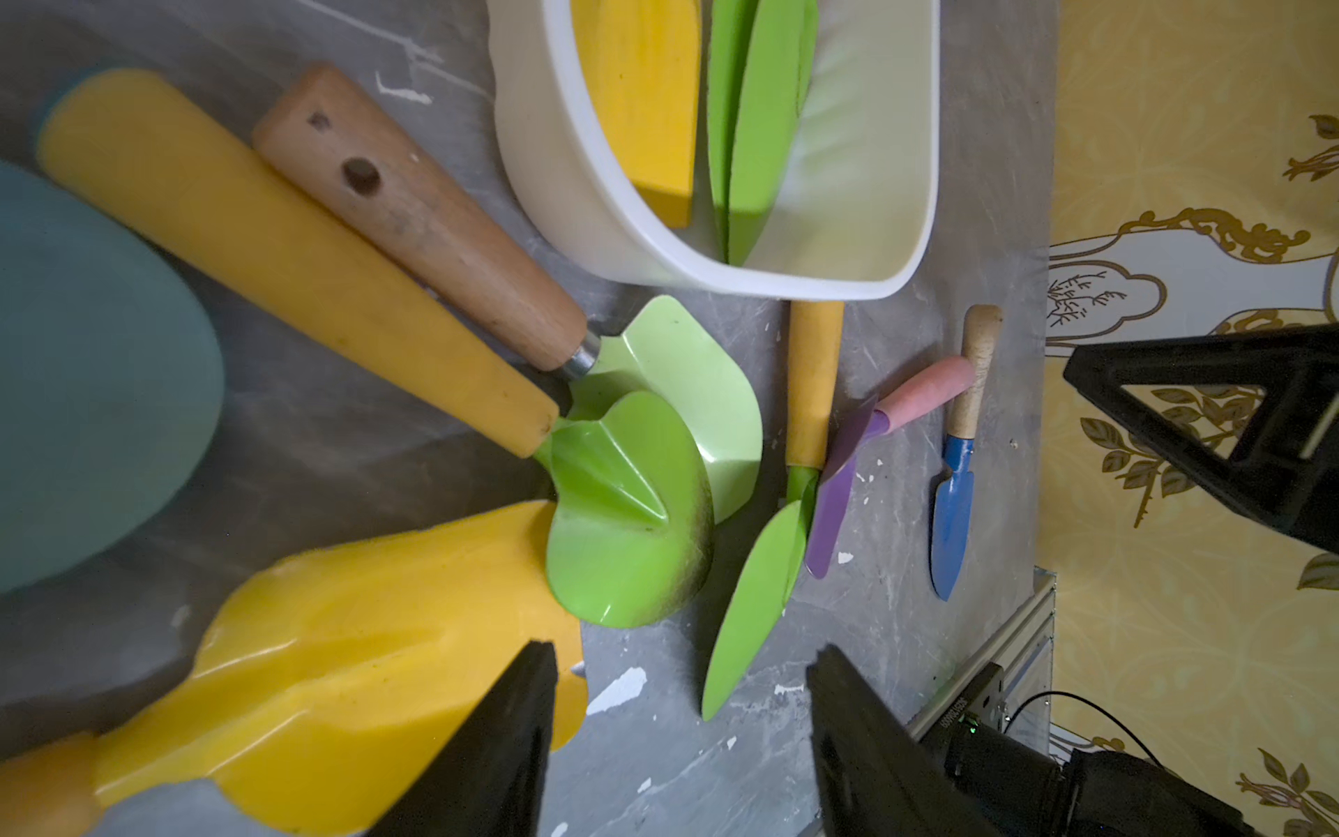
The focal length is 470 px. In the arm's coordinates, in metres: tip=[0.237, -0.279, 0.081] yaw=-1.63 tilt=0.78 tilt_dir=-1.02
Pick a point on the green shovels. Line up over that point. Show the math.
Green shovels: at (630, 521)
Where the gripper would land: (561, 586)
Gap right in the image ~ 0.022 m
Gap up in the image ~ 0.014 m
Image right, in the arm's axes = (cos(yaw), sin(yaw)) = (cos(-1.63), sin(-1.63)) = (-0.059, -0.998)
Image up, in the arm's axes = (-sin(yaw), cos(yaw)) = (0.998, -0.059)
Move = gap right * image right + gap up * image up = 0.022 * (-0.059, -0.998) + 0.014 * (0.998, -0.059) = (0.013, -0.023) m
Goal = tip + move = (0.237, -0.279) + (0.013, -0.023) = (0.250, -0.302) m
Length of the move = sqrt(0.013**2 + (-0.023)**2) = 0.026 m
Already lined up (within 0.02 m)? 0.026 >= 0.02, so no
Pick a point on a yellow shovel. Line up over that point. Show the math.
Yellow shovel: at (347, 651)
Where the gripper would land: (561, 586)
Gap right in the image ~ -0.050 m
Gap up in the image ~ -0.009 m
Image right, in the arm's axes = (cos(yaw), sin(yaw)) = (cos(-1.63), sin(-1.63)) = (-0.059, -0.998)
Image up, in the arm's axes = (-sin(yaw), cos(yaw)) = (0.998, -0.059)
Move = gap right * image right + gap up * image up = -0.050 * (-0.059, -0.998) + (-0.009) * (0.998, -0.059) = (-0.006, 0.050) m
Goal = tip + move = (0.237, -0.279) + (-0.006, 0.050) = (0.231, -0.229) m
Length of the move = sqrt((-0.006)**2 + 0.050**2) = 0.050 m
Already lined up (within 0.02 m)? 0.050 >= 0.02, so no
